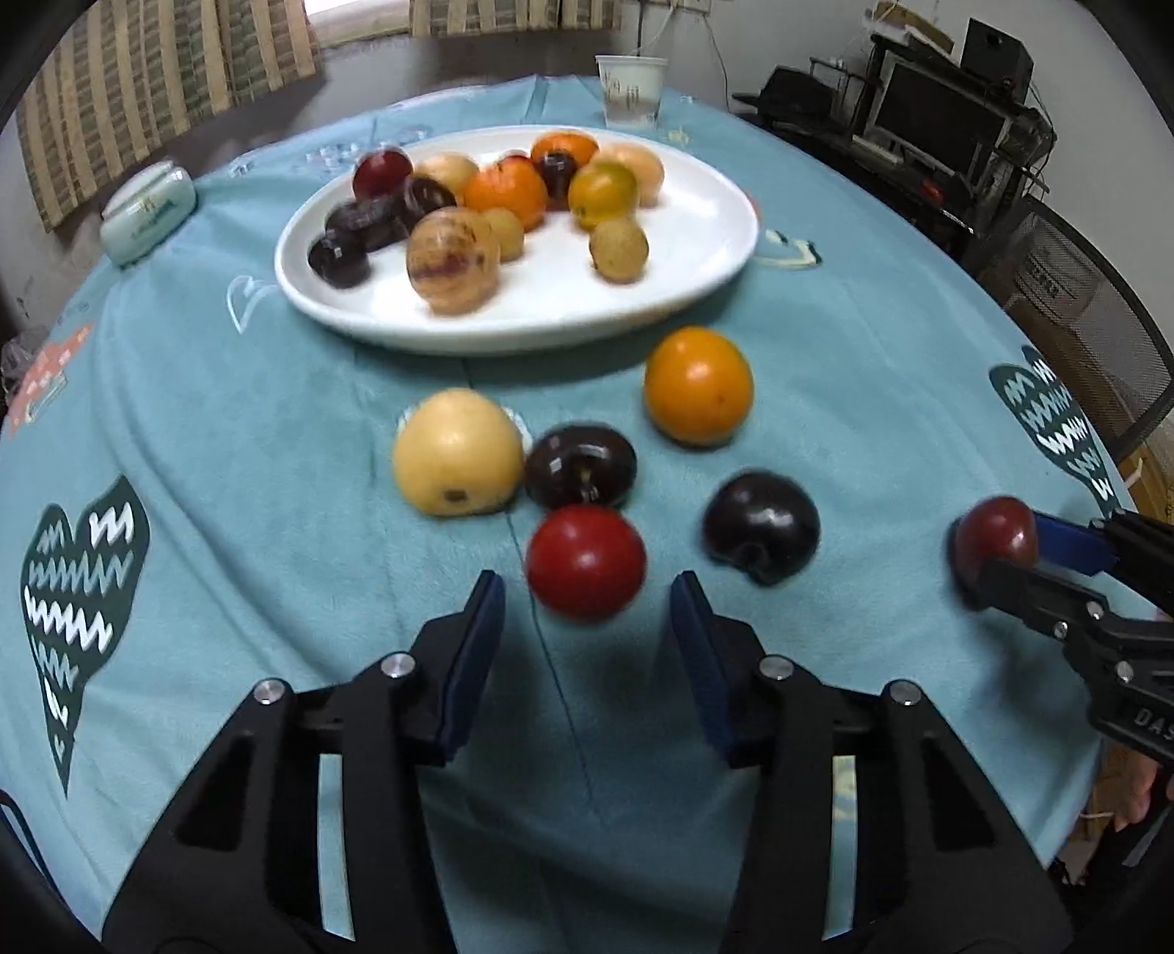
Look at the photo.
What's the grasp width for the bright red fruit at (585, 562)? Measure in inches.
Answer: It measures about 1.2 in.
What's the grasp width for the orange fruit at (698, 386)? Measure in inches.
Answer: It measures about 1.4 in.
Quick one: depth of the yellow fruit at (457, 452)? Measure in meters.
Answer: Depth: 0.118 m.
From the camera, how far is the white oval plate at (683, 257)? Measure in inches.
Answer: 8.3 in from the camera.
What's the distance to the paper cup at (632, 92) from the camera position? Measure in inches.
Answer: It's 12.8 in away.
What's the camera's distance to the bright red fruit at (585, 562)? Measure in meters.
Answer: The camera is 0.103 m from the bright red fruit at (585, 562).
